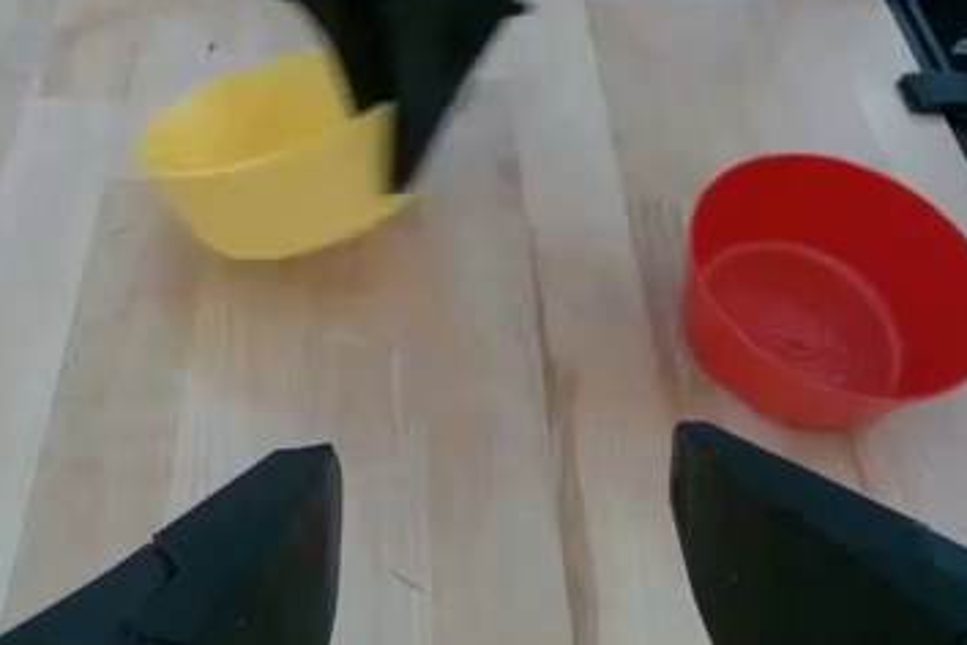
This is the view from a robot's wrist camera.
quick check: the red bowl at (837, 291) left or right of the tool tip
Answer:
right
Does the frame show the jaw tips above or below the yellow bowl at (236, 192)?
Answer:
below
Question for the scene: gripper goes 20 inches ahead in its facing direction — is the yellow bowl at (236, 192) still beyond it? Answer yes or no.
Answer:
no
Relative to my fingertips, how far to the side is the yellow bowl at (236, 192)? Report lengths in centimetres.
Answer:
left by 7.4 centimetres
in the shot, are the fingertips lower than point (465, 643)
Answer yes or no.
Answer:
no
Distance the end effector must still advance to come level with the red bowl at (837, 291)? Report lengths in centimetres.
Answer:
26.9 centimetres
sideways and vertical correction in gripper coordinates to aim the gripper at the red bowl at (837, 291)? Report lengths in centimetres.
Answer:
right by 17.3 centimetres, down by 7.3 centimetres
